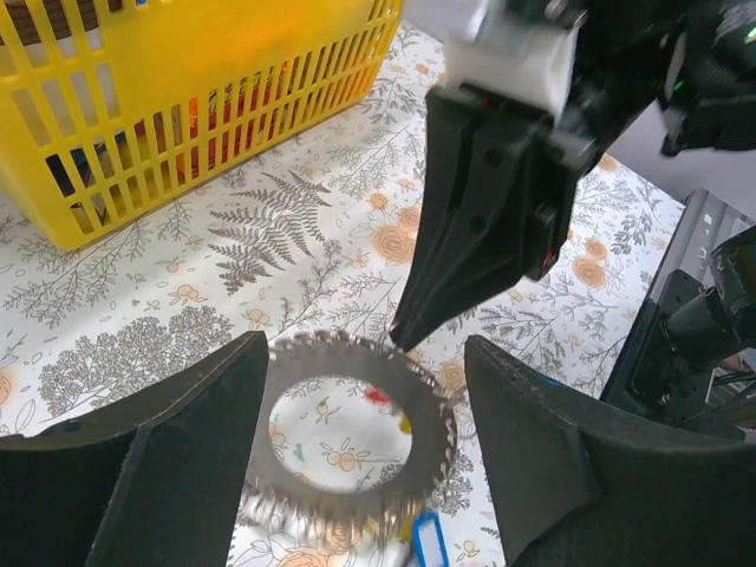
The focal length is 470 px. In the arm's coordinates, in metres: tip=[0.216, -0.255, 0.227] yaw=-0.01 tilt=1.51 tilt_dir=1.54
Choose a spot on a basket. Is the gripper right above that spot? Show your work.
Basket: pixel (135, 99)
Spot straight below the gripper: (288, 489)
Error right in the image ≈ -0.136 m
Error up in the image ≈ 0.197 m
Image right, in the arm's axes = (cos(yaw), sin(yaw)) = (cos(-0.01), sin(-0.01)) = (1.000, -0.010)
Image up, in the arm's axes = (-sin(yaw), cos(yaw)) = (0.010, 1.000)
Move = error right · image right + error up · image up = -0.136 · (1.000, -0.010) + 0.197 · (0.010, 1.000) = (-0.134, 0.198) m
Goal = tip + move = (0.216, -0.255) + (-0.134, 0.198) = (0.082, -0.057) m
Length of the move = √((-0.134)² + 0.198²) = 0.239 m
Lined up (within 0.02 m)? 0.239 ≥ 0.02, so no
